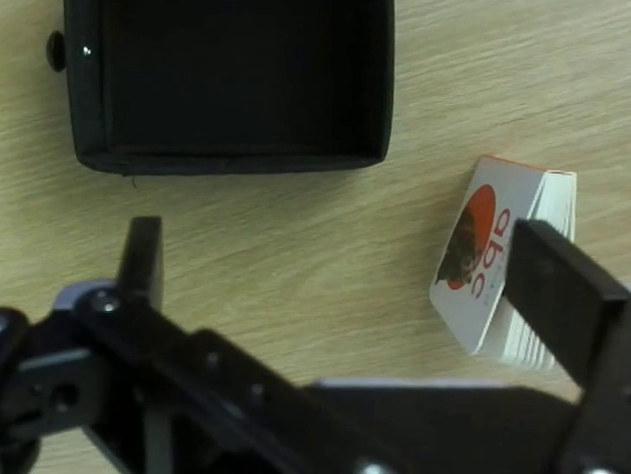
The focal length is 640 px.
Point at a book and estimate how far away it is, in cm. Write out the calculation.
Pixel: (516, 192)
Edges: (487, 355), (520, 163)
Size in the image = sqrt((520 - 487)**2 + (355 - 163)**2) = 195 px
Physical size ~ 9.2 cm
Distance = focal length * physical size / size in the image = 640 * 9.2 / 195 = 30.2 cm
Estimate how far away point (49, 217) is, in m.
0.417
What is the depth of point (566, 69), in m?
0.368
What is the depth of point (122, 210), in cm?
41.0
